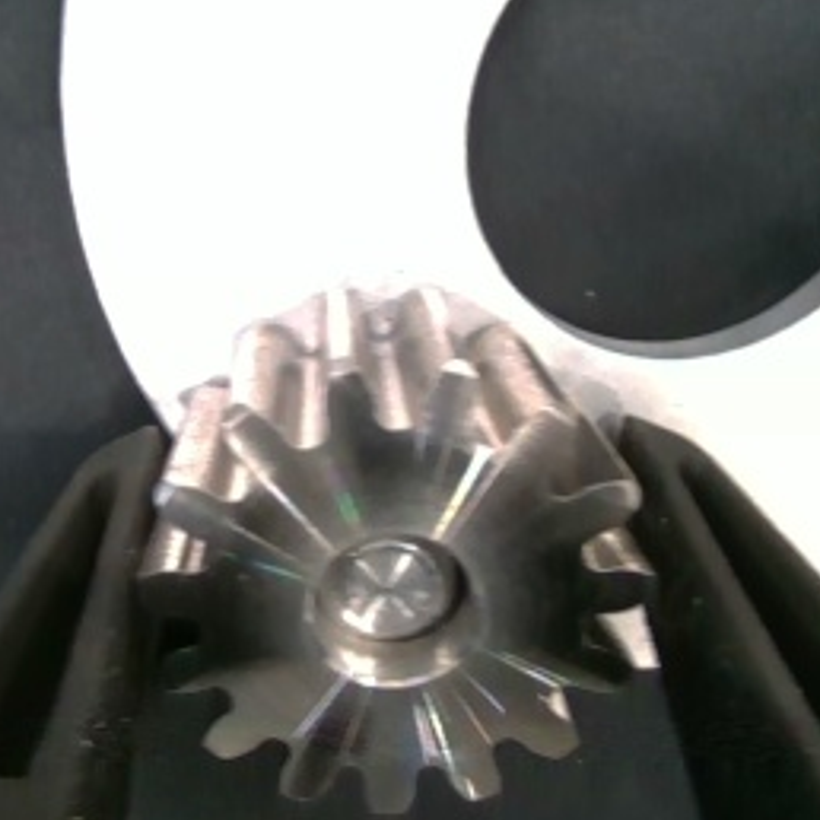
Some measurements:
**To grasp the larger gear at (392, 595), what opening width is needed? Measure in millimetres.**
44

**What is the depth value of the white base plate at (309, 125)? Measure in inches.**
4.4

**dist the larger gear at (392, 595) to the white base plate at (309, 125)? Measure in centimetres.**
5.2

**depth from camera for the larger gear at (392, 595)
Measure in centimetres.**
10.2

